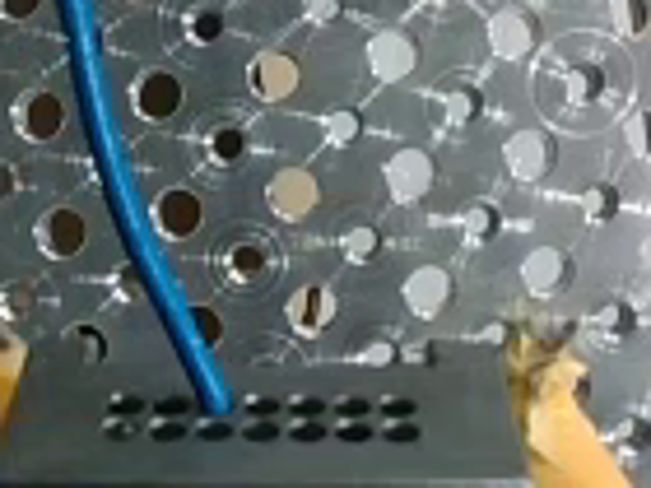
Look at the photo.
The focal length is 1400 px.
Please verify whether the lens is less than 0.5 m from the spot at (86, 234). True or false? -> true
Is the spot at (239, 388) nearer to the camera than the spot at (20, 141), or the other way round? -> spot at (239, 388)
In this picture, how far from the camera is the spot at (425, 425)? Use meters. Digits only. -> 0.112
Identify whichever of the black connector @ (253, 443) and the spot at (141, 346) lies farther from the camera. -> spot at (141, 346)
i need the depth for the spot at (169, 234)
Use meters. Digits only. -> 0.246
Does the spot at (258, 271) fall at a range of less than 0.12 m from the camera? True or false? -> false
